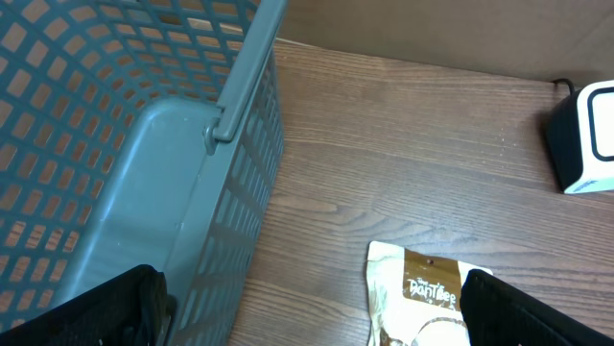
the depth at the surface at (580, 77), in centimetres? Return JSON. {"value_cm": 44.3}
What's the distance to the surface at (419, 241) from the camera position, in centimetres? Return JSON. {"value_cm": 40.9}
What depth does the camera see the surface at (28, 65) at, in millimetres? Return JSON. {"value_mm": 284}
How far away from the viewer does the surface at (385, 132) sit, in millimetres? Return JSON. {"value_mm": 461}
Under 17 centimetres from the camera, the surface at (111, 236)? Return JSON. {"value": false}
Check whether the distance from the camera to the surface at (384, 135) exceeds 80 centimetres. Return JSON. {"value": false}
